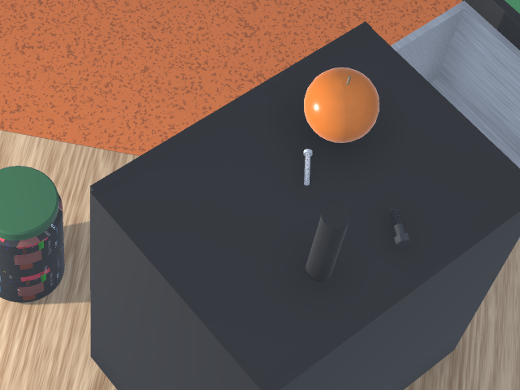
| the spot at [396, 46] depth estimate (millimetres) | 1197 |
| the bolt at [307, 166] depth (millimetres) | 1052 |
| shallower of the spot at [295, 169] and the spot at [23, 250] | spot at [295, 169] |
| viewer distance to the spot at [44, 200] (millimetres) | 1218 |
